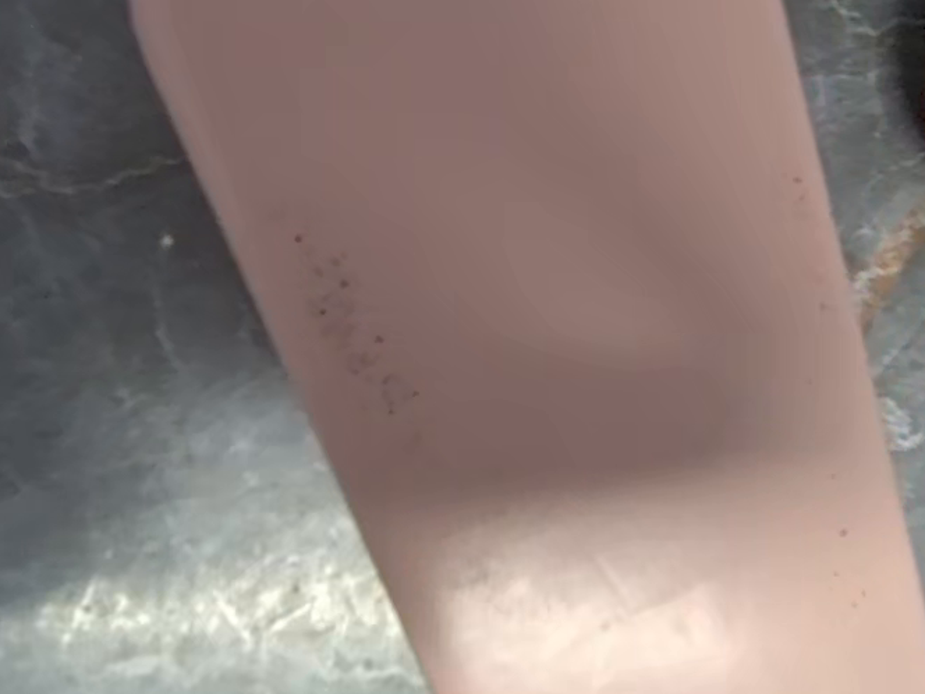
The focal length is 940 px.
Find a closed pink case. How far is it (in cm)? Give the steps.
Pixel: (542, 371)
Endpoints: (335, 478), (854, 298)
Size in pixels = sqrt((854 - 335)^2 + (478 - 298)^2) = 549 px
Real size ≈ 6.5 cm
Depth = focal length * real size / size in pixels = 940 * 6.5 / 549 = 11.1 cm
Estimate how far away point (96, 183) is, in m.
0.12
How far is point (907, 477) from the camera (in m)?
0.17
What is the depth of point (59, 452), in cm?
12.2
